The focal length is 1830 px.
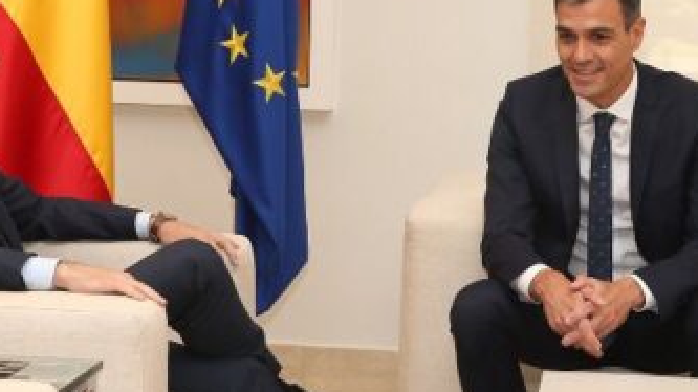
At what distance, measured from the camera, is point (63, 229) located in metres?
3.99

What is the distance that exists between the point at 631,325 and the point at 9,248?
4.37 ft

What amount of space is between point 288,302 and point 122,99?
79 cm

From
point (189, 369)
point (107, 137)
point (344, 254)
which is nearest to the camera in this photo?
point (189, 369)

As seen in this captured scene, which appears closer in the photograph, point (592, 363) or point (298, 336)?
point (592, 363)

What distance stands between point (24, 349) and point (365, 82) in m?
2.54

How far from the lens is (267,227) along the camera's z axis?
4905mm

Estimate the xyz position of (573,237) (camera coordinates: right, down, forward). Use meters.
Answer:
(0.51, 0.09, 4.11)

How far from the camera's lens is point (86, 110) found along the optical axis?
461 centimetres

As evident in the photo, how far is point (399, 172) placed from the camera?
5.46 metres

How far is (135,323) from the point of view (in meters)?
3.01

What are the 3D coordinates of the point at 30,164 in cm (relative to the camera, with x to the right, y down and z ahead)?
(-80, -8, 462)

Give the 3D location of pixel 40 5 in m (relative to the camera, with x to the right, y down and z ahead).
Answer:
(-0.77, -0.48, 4.59)

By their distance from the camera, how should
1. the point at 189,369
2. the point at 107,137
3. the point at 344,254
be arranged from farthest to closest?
the point at 344,254 → the point at 107,137 → the point at 189,369

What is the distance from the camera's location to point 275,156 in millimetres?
4887

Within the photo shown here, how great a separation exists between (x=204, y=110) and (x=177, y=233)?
99 centimetres

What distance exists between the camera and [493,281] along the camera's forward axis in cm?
399

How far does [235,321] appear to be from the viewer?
3573 millimetres

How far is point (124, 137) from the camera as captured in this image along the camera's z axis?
5544mm

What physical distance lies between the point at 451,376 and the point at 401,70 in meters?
1.50

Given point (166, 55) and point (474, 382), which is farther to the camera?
point (166, 55)

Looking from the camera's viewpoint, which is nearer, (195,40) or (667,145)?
(667,145)

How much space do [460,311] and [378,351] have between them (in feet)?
5.32
